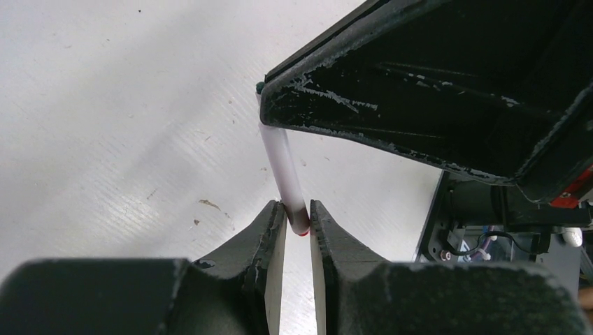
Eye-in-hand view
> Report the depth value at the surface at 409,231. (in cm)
It's 37 centimeters away.
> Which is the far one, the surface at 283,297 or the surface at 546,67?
That's the surface at 283,297.
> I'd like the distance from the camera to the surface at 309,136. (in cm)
Close to 30 centimeters.
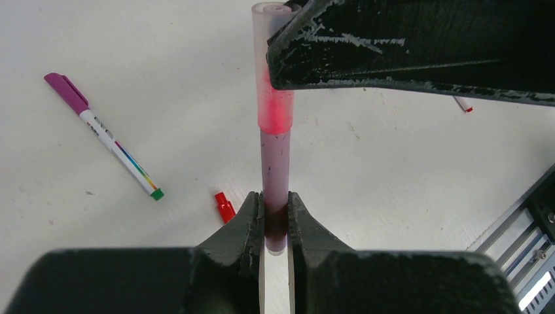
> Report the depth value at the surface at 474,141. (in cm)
It's 37 centimeters away.
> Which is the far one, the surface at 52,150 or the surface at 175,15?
That's the surface at 175,15.
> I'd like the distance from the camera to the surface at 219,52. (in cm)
Close to 29 centimeters.
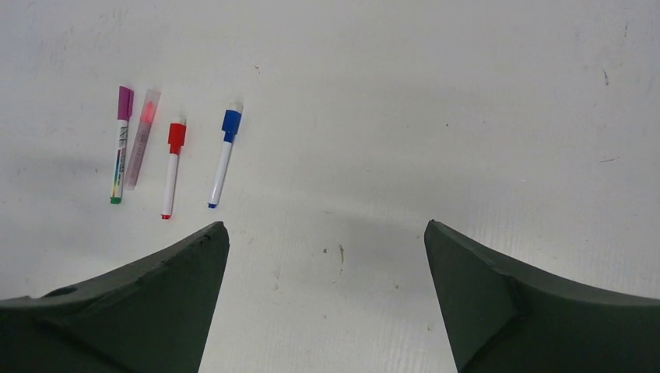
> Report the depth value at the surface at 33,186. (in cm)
It's 43 centimeters away.
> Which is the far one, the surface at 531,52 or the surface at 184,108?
That's the surface at 184,108.
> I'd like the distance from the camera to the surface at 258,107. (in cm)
Close to 35 centimeters.
